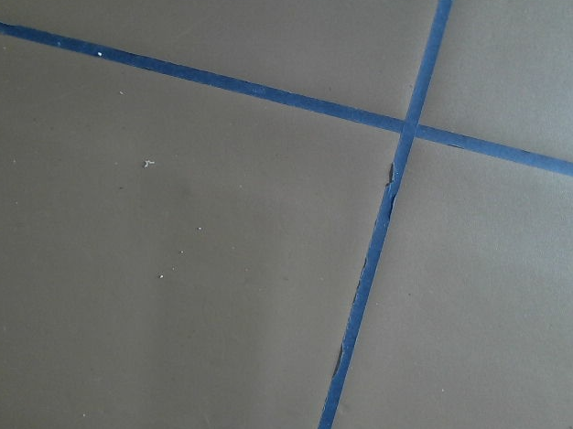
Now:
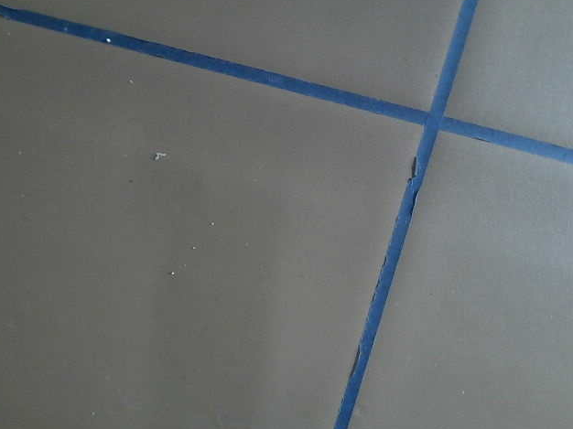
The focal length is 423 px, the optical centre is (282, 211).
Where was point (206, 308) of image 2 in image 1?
[194, 310]
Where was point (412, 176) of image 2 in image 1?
[389, 182]
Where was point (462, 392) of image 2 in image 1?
[442, 390]
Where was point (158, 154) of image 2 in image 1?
[147, 162]
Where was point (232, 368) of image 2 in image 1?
[219, 368]
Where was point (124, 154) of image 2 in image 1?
[115, 162]
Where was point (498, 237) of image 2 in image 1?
[472, 239]
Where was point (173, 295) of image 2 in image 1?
[162, 298]
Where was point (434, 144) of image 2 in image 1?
[410, 150]
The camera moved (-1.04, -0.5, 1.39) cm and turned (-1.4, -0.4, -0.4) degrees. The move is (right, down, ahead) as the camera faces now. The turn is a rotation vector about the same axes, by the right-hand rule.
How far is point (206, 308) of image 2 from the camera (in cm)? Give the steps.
Match in image 1: (194, 310)
Lens distortion: small
With the camera's turn undone = (194, 310) rotated by (1.4, 0.4, 0.4) degrees = (197, 298)
Parallax in y = 298 - 308 = -10 px
Pixels from centre = 298 - 211 = 87 px
Depth = (focal length * move down - pixels from centre * move ahead) / parallax = (423 * (-0.5) - 87 * 1.39) / (-10) = (-211.5 - 120.93) / (-10) = -332.43 / (-10) = 33.2 cm
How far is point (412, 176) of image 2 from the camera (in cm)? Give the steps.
Match in image 1: (389, 182)
Lens distortion: small
With the camera's turn undone = (389, 182) rotated by (1.4, 0.4, 0.4) degrees = (393, 172)
Parallax in x = 393 - 412 = -19 px
Pixels from centre = 393 - 282 = 111 px
Depth = (focal length * move right - pixels from centre * move ahead) / parallax = (423 * (-1.04) - 111 * 1.39) / (-19) = (-439.92 - 154.29) / (-19) = -594.21 / (-19) = 31.3 cm
